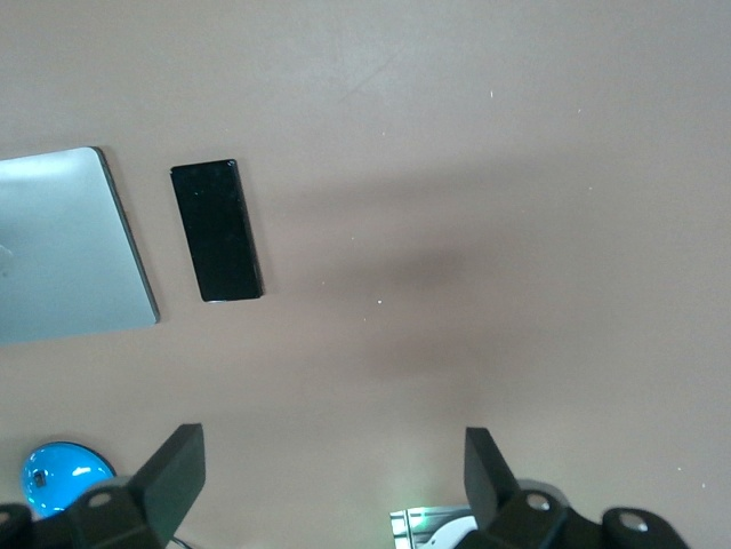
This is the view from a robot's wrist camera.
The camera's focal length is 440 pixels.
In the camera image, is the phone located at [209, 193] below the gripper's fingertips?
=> no
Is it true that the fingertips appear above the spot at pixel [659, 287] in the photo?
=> no
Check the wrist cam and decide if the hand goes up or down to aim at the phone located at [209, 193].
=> up
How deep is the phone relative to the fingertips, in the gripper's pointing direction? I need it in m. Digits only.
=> 0.330
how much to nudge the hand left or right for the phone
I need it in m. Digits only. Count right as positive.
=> -0.158
